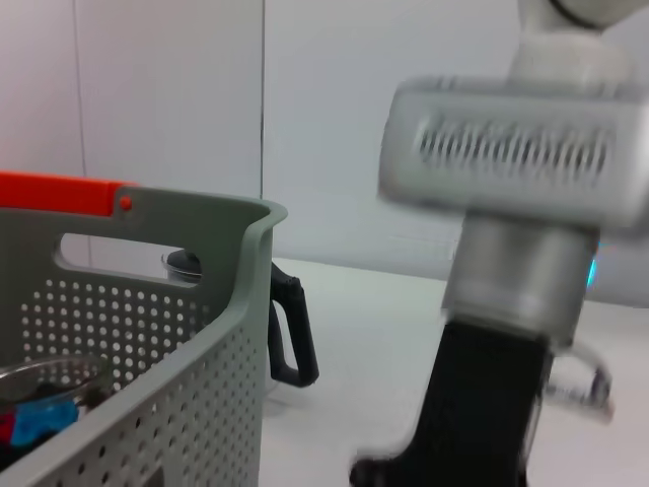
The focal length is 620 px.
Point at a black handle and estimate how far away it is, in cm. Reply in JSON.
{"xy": [287, 293], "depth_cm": 48.5}
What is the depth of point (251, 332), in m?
0.328
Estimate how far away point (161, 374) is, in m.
0.227
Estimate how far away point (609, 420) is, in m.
0.524
